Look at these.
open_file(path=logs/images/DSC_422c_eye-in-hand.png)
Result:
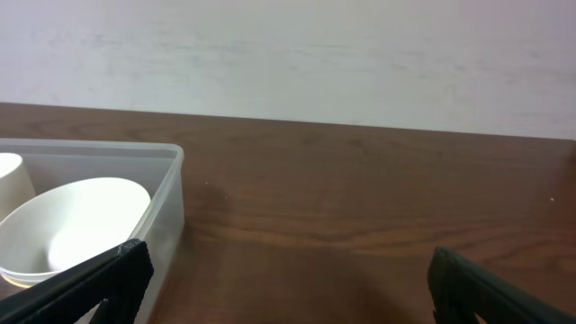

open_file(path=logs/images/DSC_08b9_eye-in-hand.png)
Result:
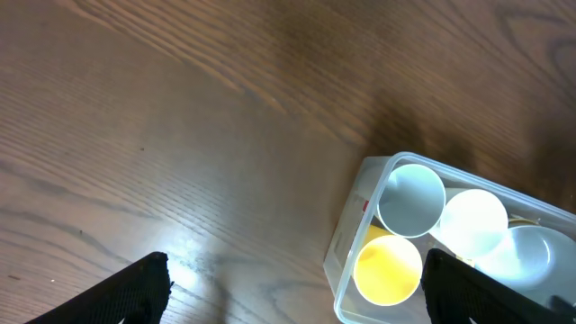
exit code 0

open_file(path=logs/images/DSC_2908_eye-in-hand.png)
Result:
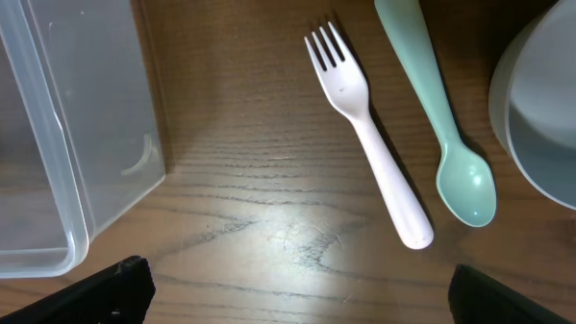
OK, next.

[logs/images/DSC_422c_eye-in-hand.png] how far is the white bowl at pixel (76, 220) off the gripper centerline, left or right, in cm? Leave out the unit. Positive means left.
20.0

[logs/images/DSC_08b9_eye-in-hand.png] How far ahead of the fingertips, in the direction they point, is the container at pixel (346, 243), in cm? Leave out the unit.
17.5

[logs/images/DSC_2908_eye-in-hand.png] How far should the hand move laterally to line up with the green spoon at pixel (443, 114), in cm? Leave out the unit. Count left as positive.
-8.9

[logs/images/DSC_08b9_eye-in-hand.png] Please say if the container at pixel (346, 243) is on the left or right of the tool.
right

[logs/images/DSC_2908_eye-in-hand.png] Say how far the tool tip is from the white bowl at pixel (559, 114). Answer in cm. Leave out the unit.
19.4

